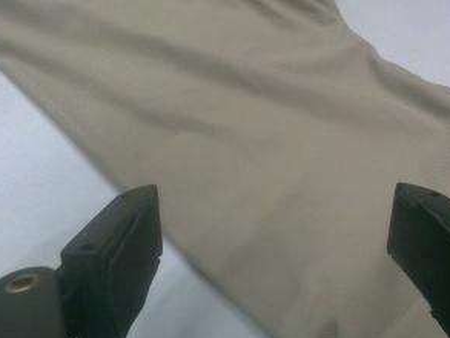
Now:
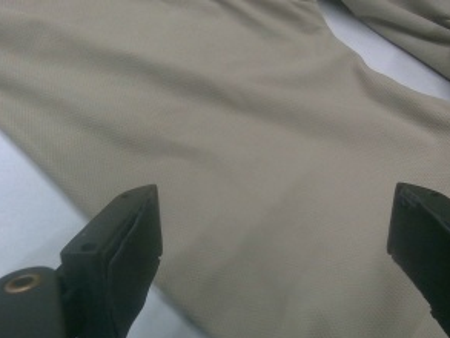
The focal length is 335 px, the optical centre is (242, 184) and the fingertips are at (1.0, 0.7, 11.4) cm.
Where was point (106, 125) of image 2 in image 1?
[130, 100]
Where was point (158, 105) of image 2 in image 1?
[179, 84]
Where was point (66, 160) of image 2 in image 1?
[94, 131]
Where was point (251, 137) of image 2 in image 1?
[265, 118]
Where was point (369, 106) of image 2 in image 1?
[379, 93]
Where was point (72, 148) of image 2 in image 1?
[99, 120]
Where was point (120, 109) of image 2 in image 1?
[144, 87]
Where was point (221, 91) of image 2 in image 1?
[239, 74]
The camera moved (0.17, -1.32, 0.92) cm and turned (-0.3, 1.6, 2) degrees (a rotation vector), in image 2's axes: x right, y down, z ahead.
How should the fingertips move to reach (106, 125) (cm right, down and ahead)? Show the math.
In image 1: (130, 100)
Lens distortion: small
Corrected for the turn = (130, 100) rotated by (0.3, -1.6, -2) degrees = (116, 101)
Parallax in y = 101 - 125 = -24 px
Pixels from centre = 101 - 184 = -83 px
Depth = (focal length × move down - pixels from centre × move ahead) / parallax = (335 × (-1.32) - (-83) × 0.92) / (-24) = (-442.2 - (-76.36)) / (-24) = -365.84 / (-24) = 15.2 cm
Right of the camera = (x - centre x) × depth / focal length = (106 - 242) × 15.2 / 335 = -6.2 cm
Down from the camera = (y - centre y) × depth / focal length = (125 - 184) × 15.2 / 335 = -2.7 cm
From the fingertips = (right, down, depth) - fingertips = (-6.2, -2.7, 15.2) - (1.0, 0.7, 11.4) = (-7.2, -3.4, 3.8) cm
Is that point where the fingertips would close? no
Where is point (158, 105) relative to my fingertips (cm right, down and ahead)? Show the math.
In image 1: (179, 84)
Lens distortion: small
Corrected for the turn = (179, 84) rotated by (0.3, -1.6, -2) degrees = (166, 84)
Parallax in y = 84 - 105 = -21 px
Pixels from centre = 84 - 184 = -100 px
Depth = (focal length × move down - pixels from centre × move ahead) / parallax = (335 × (-1.32) - (-100) × 0.92) / (-21) = (-442.2 - (-92)) / (-21) = -350.2 / (-21) = 16.7 cm
Right of the camera = (x - centre x) × depth / focal length = (158 - 242) × 16.7 / 335 = -4.2 cm
Down from the camera = (y - centre y) × depth / focal length = (105 - 184) × 16.7 / 335 = -3.9 cm
From the fingertips = (right, down, depth) - fingertips = (-4.2, -3.9, 16.7) - (1.0, 0.7, 11.4) = (-5.2, -4.6, 5.3) cm
Is that point where the fingertips would close? no
